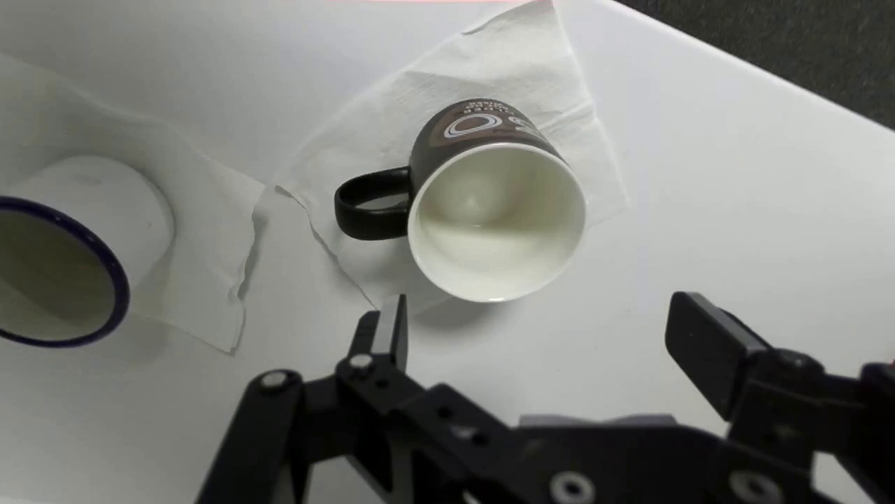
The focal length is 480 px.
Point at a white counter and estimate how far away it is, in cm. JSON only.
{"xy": [700, 245], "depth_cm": 35.8}
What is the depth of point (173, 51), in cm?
26.8
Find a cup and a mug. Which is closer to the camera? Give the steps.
Cup: at (105, 204), depth ≈ 26.0 cm
Mug: at (483, 130), depth ≈ 23.2 cm
Compare the depths: 23.2 < 26.0
Closer to the camera: mug
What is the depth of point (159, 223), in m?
0.297
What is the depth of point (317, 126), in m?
0.294
